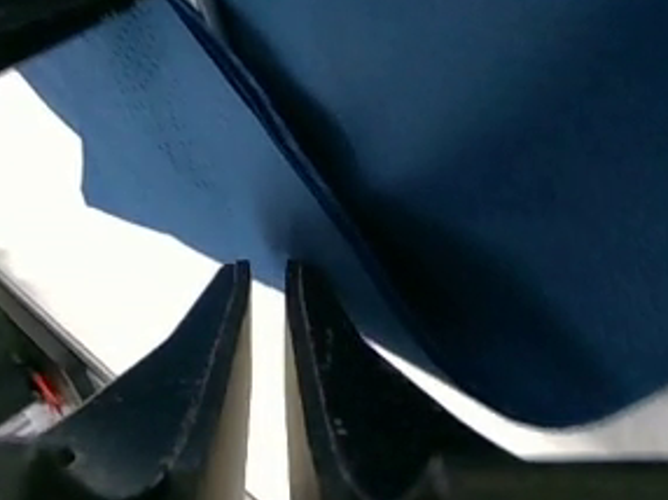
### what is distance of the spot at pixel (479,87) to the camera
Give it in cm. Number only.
10

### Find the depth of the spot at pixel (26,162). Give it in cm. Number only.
31

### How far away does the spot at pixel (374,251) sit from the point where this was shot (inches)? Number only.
6

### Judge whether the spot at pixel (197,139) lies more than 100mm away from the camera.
yep

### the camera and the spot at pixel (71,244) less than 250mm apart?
nope

